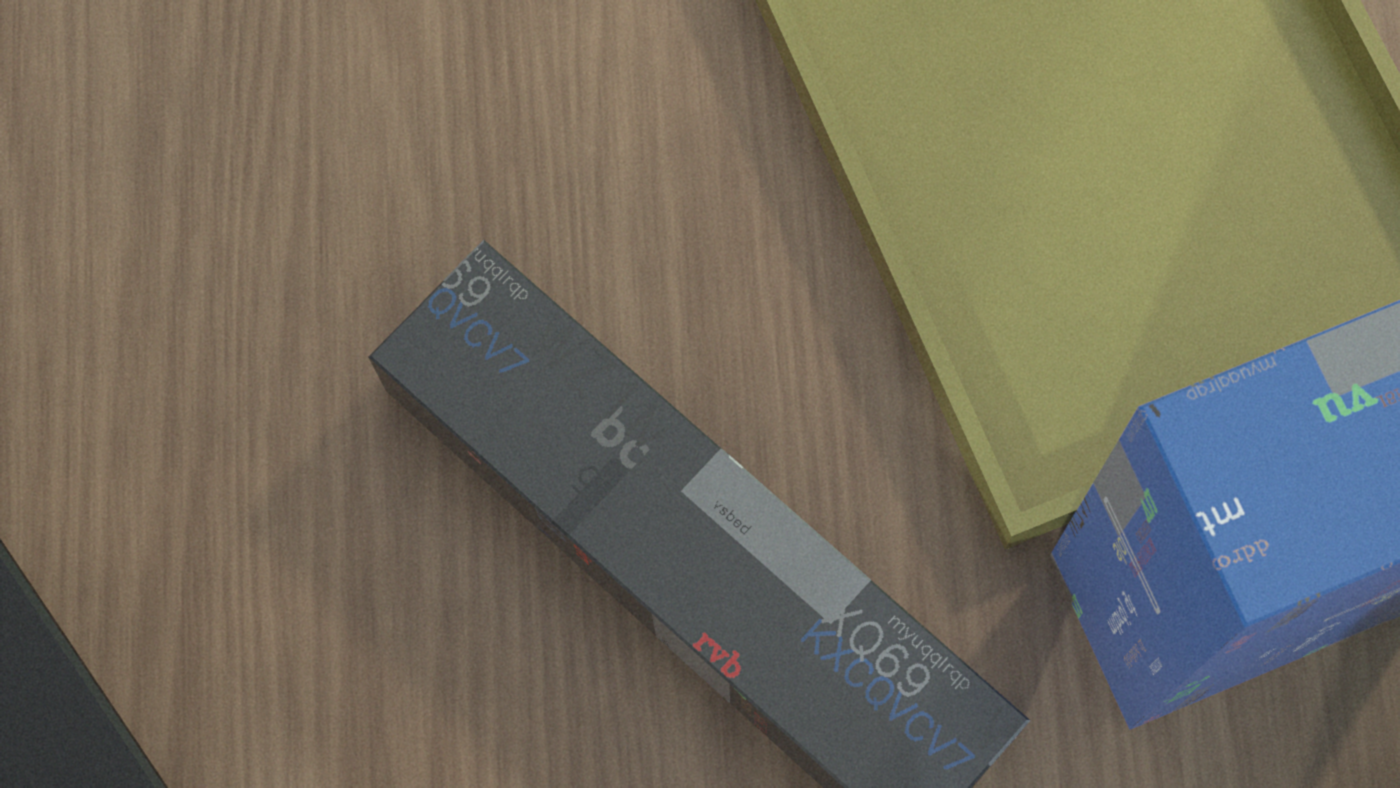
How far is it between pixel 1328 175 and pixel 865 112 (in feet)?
0.464

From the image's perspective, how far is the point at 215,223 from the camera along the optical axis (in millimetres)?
733

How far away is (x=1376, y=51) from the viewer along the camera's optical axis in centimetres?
72.2

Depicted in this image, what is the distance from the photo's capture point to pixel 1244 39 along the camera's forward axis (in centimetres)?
74.0

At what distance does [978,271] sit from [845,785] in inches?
6.58

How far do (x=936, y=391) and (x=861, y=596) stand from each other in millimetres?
79

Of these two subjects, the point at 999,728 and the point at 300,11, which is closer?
the point at 999,728

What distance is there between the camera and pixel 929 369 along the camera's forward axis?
0.706 m

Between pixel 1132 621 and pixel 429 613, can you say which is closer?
pixel 1132 621

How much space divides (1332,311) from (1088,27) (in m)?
0.115

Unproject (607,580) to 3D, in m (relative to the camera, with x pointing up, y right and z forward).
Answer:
(-0.053, -0.026, 0.676)

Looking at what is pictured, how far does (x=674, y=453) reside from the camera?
2.202ft

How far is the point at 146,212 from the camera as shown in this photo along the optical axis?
28.89 inches

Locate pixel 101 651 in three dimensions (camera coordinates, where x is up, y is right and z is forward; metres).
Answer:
(-0.075, -0.174, 0.697)

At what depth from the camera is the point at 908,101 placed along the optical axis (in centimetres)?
73.6

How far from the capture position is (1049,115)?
73.4cm

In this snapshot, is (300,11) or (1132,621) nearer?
(1132,621)
